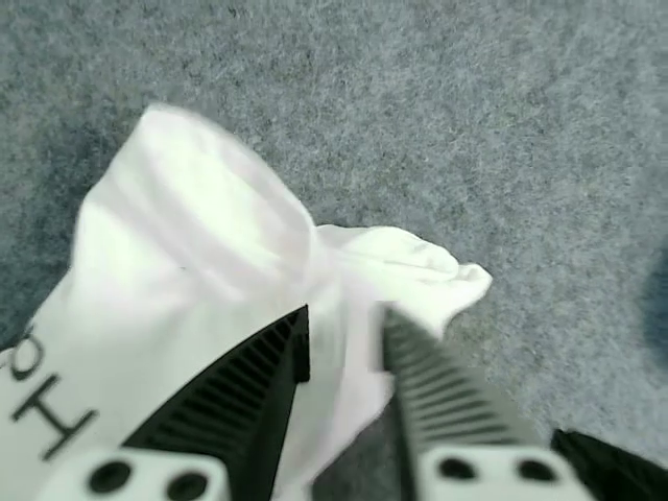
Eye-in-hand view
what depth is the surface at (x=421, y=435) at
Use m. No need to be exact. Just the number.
0.08
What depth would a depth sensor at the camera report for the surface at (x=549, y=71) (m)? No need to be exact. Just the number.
0.21
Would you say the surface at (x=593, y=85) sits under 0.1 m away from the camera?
Nope
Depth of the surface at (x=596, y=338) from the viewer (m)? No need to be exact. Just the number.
0.21
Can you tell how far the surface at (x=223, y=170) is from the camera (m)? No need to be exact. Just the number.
0.16
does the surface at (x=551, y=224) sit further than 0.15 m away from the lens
Yep
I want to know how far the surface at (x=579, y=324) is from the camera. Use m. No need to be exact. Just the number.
0.21
